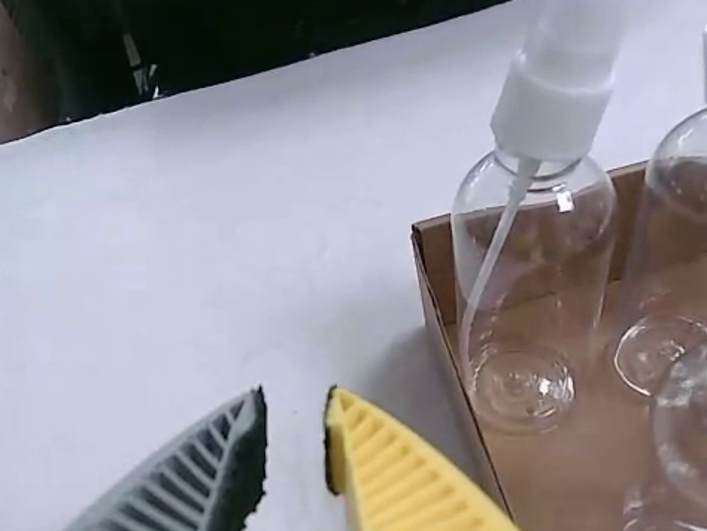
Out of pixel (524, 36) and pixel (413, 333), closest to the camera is pixel (413, 333).
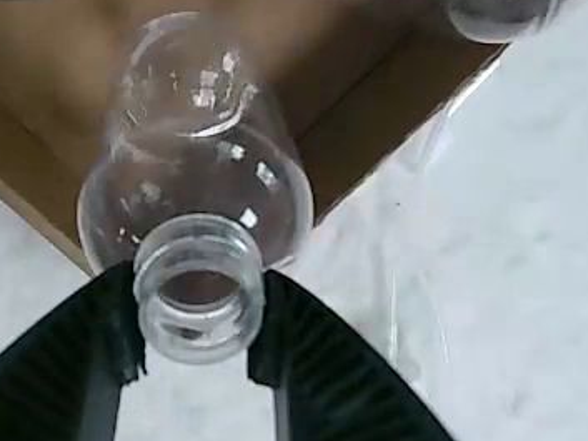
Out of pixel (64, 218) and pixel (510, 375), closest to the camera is pixel (64, 218).
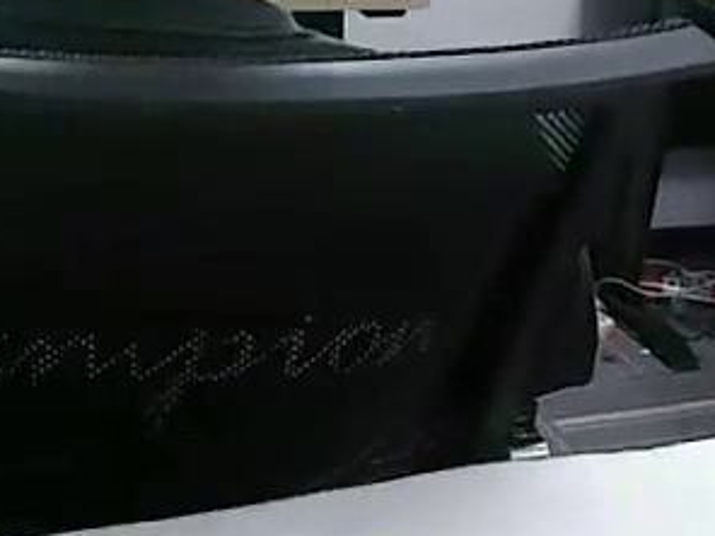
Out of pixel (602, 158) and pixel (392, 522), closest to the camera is pixel (392, 522).
